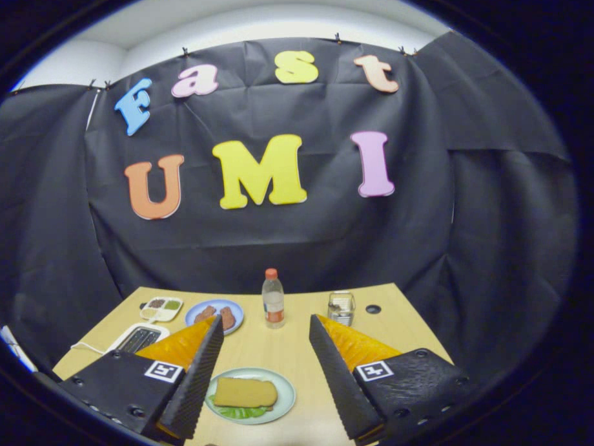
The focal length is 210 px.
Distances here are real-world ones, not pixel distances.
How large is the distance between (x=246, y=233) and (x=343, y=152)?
550mm

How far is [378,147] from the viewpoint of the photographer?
2.559 feet

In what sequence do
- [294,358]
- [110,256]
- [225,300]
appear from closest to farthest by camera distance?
[294,358] < [225,300] < [110,256]

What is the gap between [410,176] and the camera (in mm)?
815

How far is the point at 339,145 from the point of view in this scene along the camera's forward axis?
0.782 metres

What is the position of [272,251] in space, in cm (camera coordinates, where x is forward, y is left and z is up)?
(86.4, 10.3, -13.5)

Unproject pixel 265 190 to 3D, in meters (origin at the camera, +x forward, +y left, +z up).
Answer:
(0.809, 0.124, 0.149)

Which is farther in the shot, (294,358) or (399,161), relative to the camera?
(399,161)

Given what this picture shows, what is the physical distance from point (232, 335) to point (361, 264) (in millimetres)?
653

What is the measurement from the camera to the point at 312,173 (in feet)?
2.647

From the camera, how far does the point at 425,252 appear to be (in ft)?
2.900

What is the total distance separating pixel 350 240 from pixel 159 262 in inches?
35.01

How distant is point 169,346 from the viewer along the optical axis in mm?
78

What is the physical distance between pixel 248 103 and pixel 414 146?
75.4 centimetres

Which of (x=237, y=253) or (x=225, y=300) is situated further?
(x=237, y=253)

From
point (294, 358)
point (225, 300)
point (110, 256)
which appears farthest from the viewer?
point (110, 256)

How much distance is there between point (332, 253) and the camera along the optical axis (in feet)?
2.913

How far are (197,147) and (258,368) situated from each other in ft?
2.980

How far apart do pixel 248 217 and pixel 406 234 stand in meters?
0.721

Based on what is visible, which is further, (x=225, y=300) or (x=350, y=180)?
(x=350, y=180)

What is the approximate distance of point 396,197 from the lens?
84.2 cm

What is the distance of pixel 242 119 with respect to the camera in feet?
2.400

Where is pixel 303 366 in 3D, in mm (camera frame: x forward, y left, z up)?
(397, -33, -404)
